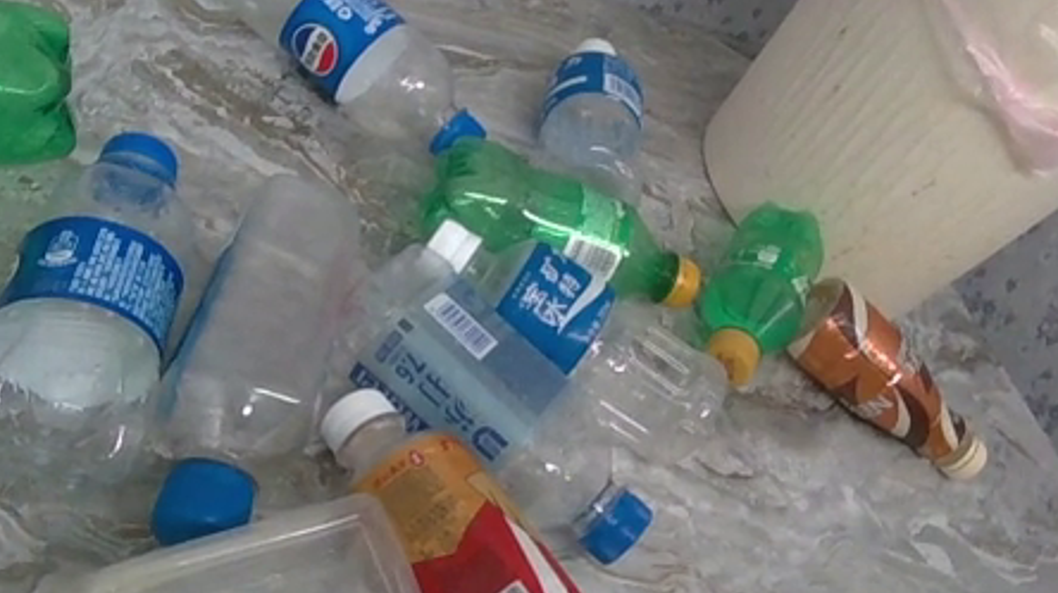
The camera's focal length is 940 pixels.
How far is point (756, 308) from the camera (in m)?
0.55
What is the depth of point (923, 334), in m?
0.74
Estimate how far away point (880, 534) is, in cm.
56.4
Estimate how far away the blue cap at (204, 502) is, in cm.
29.1
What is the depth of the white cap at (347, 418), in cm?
36.8
